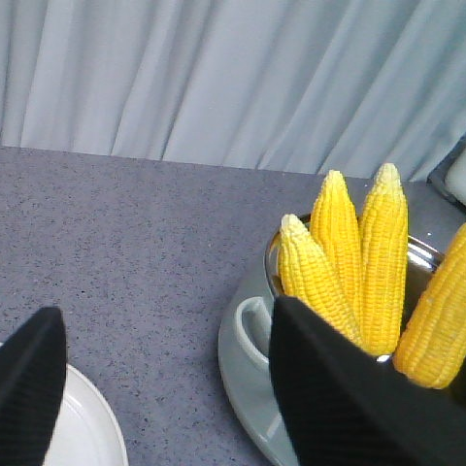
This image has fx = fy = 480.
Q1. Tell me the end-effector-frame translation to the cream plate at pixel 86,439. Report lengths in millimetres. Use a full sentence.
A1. Travel 58 millimetres to the left, 224 millimetres down and 179 millimetres forward.

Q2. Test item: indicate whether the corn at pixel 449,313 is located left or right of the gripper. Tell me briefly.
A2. Going by the photo, right.

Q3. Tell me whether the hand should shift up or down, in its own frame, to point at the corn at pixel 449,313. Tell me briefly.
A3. It's down.

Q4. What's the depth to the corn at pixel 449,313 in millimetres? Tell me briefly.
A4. It's about 340 millimetres away.

